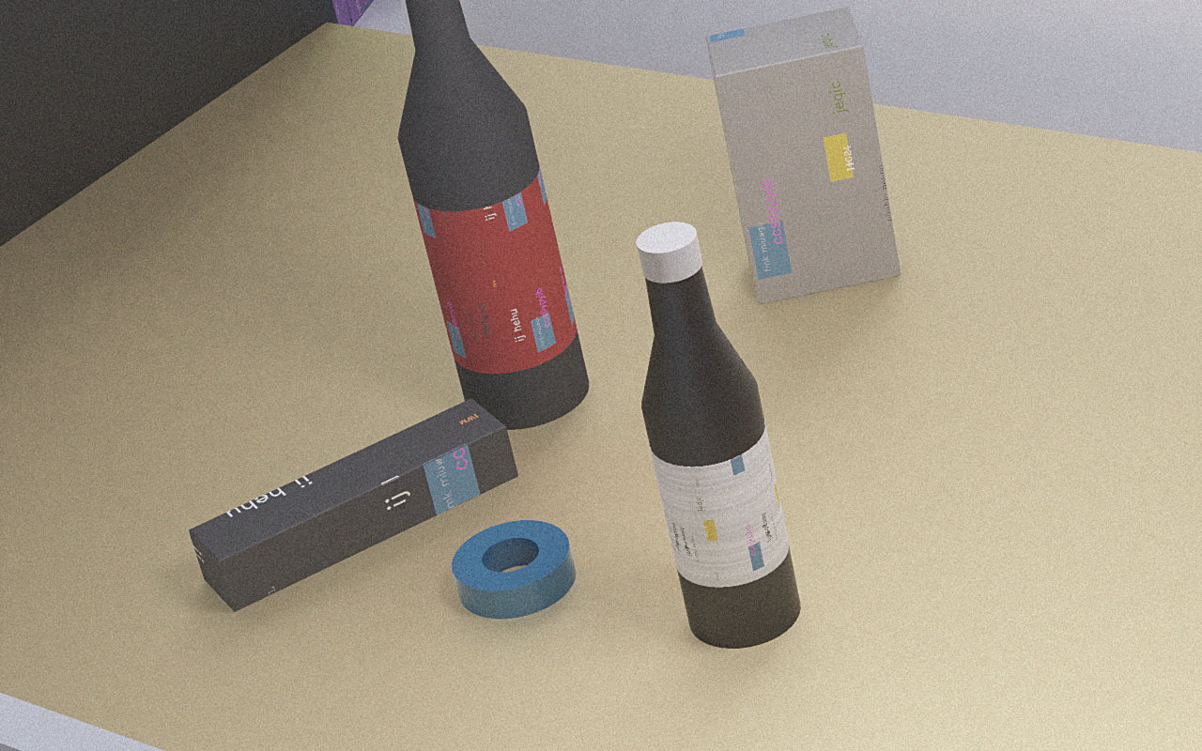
What's the camera's distance to the bottle at pixel (712, 457)? Answer in feet. Answer: 5.0 ft
Distance from camera to the box at pixel (353, 504): does it exceed 14 ft? (Y/N) Answer: N
Who's farther from the camera here, the spot at pixel (551, 204) or the spot at pixel (291, 590)? Answer: The spot at pixel (551, 204)
